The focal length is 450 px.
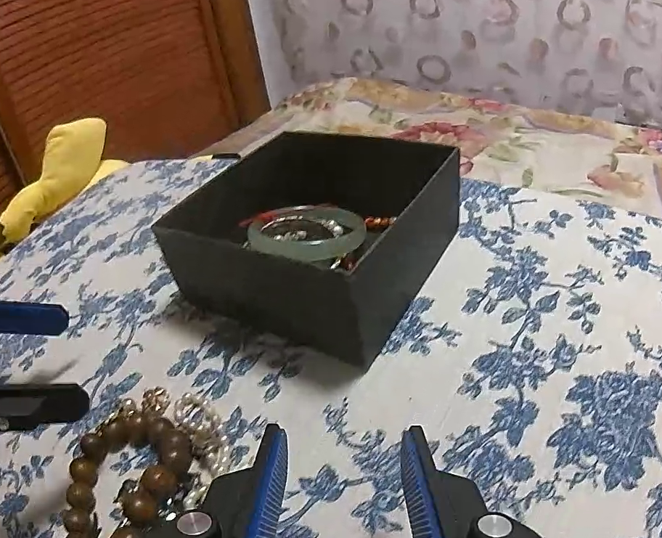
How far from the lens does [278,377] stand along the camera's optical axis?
20.7cm

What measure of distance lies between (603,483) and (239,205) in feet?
0.832

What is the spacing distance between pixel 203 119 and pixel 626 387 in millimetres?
1300

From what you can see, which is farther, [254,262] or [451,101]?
[451,101]

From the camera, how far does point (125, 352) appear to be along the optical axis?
0.239 meters

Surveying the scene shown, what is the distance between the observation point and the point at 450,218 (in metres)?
0.255

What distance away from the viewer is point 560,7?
4.793 feet

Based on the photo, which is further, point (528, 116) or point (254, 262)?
point (528, 116)

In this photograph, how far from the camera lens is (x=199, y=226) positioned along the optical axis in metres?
0.260

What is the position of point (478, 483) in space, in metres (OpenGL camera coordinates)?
(0.056, -0.079, -0.147)

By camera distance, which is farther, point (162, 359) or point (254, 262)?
point (162, 359)

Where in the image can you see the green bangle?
[307,237]

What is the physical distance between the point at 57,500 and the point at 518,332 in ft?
0.795

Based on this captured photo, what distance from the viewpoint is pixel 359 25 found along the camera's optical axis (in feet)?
6.279

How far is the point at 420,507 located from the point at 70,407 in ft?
0.477

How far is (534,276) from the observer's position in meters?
0.233

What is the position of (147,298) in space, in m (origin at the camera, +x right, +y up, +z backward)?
(-0.119, -0.016, -0.275)

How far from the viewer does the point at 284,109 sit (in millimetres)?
1323
